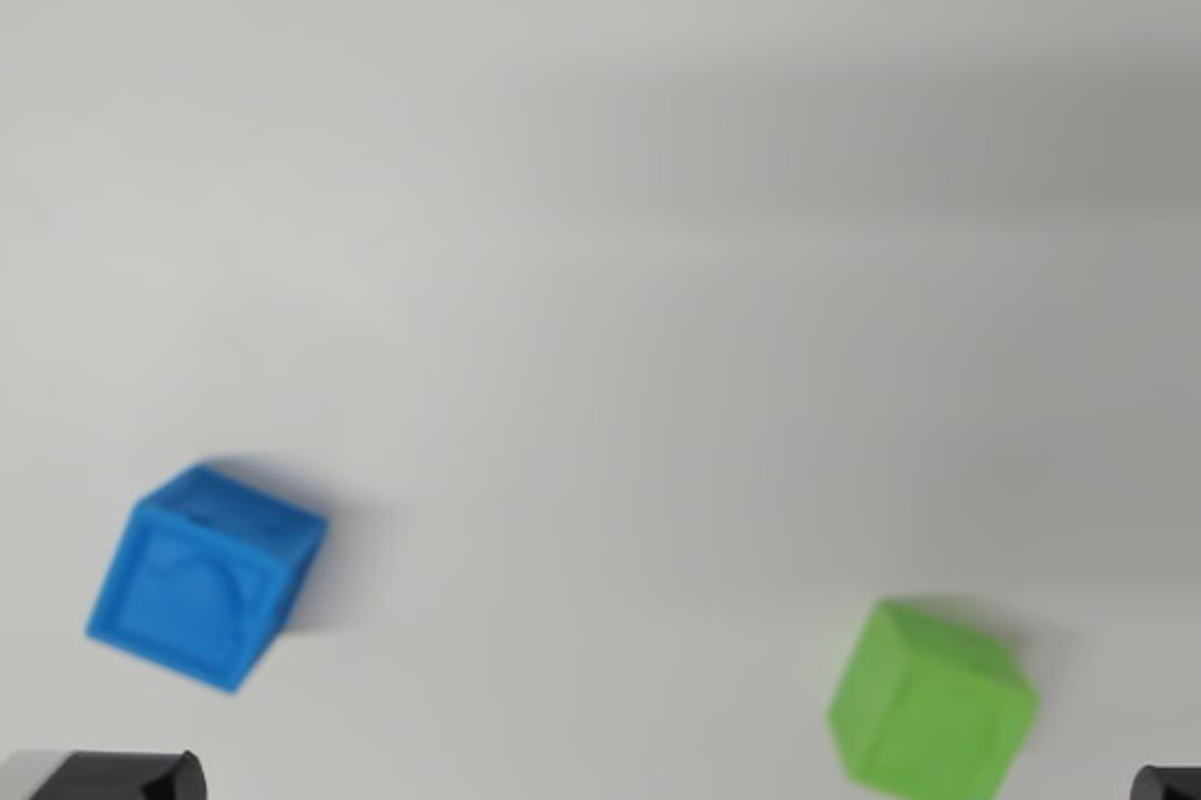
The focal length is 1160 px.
**Question:** The green cube located at column 931, row 716 — how wide is it in reality?
**Answer:** 2.8 inches

**Question:** I'd like to know the distance between the green cube located at column 931, row 716 and the blue cube located at column 212, row 560.
**Answer:** 10.1 inches

**Question:** So how far away from us is the blue cube located at column 212, row 560 in this picture?
**Answer:** 15.3 inches

